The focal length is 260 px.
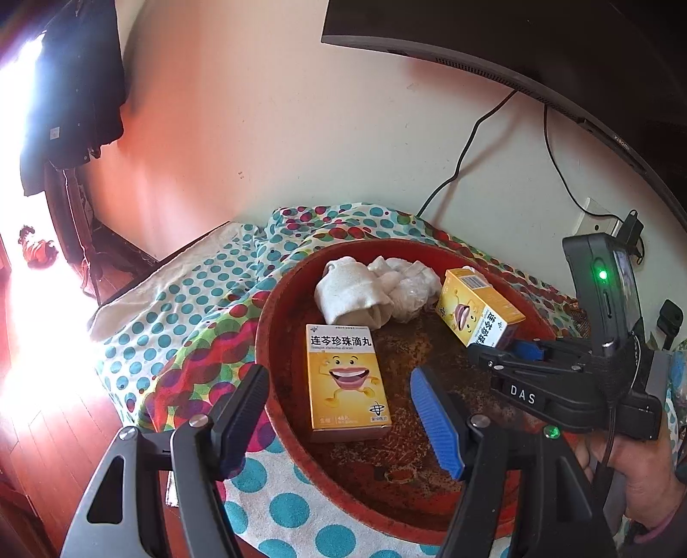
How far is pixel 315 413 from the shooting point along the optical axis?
0.480ft

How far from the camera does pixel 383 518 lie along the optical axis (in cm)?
9.5

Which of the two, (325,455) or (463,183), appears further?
(463,183)

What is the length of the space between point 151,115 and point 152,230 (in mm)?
515

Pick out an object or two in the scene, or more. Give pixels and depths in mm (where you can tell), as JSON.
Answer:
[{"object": "flat yellow carton", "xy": [346, 382], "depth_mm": 167}, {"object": "black cable", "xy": [461, 157]}, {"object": "dark screen", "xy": [537, 47]}, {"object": "crinkled clear-plastic wad", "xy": [408, 292]}, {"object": "round red tray", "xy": [275, 326]}]

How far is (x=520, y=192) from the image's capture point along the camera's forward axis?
352 mm

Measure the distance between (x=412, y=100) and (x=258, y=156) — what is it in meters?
0.37

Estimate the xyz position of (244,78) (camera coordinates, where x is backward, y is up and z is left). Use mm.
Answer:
(-422, 502, 218)

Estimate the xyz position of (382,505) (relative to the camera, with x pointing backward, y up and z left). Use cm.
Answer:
(-12.8, -13.4, -2.8)

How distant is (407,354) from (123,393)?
0.39 meters

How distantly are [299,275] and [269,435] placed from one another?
140mm

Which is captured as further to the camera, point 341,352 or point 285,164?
point 285,164

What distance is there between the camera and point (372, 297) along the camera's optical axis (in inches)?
8.40

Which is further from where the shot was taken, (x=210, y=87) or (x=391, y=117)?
(x=210, y=87)

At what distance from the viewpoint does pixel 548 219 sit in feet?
1.14

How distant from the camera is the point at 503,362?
6.04 inches

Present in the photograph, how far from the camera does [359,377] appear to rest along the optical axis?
17.2 cm

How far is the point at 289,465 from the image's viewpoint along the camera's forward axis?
143 mm
